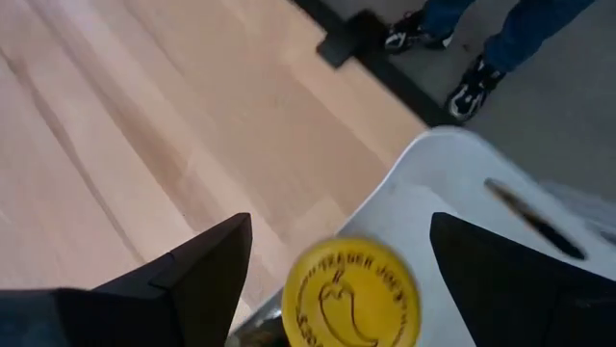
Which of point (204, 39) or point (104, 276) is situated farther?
point (204, 39)

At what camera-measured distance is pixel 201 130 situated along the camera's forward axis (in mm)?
254

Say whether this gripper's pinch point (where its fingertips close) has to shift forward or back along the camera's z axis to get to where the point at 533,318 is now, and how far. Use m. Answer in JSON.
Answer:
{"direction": "back", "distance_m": 0.046}

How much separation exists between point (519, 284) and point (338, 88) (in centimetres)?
21.0

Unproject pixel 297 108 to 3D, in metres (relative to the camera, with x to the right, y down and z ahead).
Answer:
(-0.010, -0.055, 0.251)

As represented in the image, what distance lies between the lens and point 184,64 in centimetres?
27.1

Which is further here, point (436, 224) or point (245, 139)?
point (245, 139)

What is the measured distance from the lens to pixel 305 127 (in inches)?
9.70

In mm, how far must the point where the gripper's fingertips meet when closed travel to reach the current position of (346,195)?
122

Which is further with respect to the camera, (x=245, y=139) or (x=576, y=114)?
(x=576, y=114)

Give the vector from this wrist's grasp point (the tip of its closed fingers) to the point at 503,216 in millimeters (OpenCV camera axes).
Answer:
(95, 3, 59)

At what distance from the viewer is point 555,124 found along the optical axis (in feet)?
3.314

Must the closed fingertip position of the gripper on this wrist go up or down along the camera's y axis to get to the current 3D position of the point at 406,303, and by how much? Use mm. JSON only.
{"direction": "down", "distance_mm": 22}

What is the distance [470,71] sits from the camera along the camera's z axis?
970 millimetres

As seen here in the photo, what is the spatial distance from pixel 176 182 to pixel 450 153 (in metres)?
0.198

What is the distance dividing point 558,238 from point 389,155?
0.114 m

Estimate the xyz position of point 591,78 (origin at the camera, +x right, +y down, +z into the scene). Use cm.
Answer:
(94.4, -33.0, 103.7)

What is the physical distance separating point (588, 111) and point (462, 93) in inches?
17.44

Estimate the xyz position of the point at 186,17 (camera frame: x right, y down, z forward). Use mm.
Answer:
(-114, -145, 283)

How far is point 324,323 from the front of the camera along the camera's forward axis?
0.103 m

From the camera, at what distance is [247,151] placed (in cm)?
24.6

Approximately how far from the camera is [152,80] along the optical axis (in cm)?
27.0

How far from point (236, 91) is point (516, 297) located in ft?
0.790

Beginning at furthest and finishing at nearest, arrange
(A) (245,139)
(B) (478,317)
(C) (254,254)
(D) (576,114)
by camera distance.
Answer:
1. (D) (576,114)
2. (A) (245,139)
3. (C) (254,254)
4. (B) (478,317)

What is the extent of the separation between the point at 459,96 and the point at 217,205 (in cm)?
94.8

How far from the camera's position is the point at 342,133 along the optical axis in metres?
0.243

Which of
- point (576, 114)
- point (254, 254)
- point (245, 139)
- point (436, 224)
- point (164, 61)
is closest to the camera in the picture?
point (436, 224)
